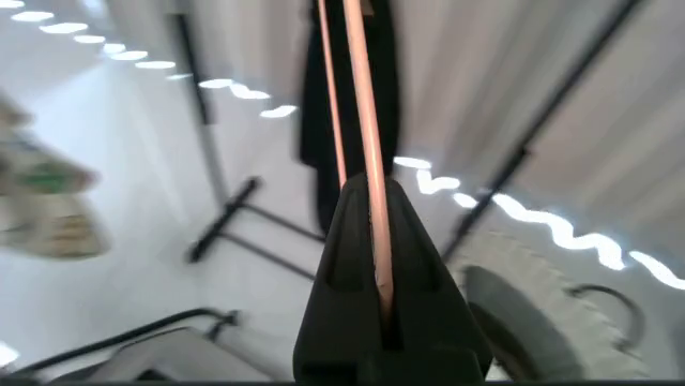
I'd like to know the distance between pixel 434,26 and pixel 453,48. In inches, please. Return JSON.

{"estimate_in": 3.7}

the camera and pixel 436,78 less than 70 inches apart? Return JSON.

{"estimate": true}

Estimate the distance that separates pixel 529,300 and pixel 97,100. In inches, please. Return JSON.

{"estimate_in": 72.9}

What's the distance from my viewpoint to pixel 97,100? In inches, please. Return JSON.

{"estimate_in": 61.0}

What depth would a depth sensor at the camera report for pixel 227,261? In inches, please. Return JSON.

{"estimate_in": 46.8}

